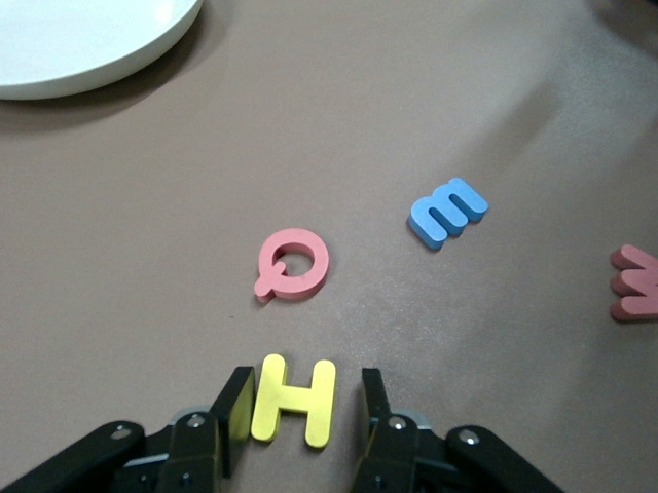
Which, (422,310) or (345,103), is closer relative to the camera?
(422,310)

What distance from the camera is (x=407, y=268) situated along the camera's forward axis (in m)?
0.186

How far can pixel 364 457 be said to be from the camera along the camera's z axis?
9.4 centimetres

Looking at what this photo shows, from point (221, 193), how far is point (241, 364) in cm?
8.9

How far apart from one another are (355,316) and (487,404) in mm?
63

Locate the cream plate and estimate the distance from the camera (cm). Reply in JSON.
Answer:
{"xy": [72, 42], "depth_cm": 25.9}

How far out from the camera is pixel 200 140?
0.732 feet

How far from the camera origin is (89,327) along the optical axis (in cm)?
17.2

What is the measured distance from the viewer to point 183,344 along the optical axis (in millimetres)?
169

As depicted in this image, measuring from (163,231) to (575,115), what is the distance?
0.240m

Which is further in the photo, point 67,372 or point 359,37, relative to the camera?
point 359,37

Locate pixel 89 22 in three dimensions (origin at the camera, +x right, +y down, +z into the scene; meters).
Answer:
(-0.165, -0.156, 0.269)

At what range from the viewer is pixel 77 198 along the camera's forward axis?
0.670 ft

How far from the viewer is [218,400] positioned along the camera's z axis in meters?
0.131

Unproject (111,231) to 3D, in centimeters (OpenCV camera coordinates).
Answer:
(-10.9, -1.0, 19.5)

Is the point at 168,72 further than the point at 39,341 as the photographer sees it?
Yes

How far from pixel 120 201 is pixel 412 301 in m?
0.154

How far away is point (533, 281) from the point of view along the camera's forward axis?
0.599ft
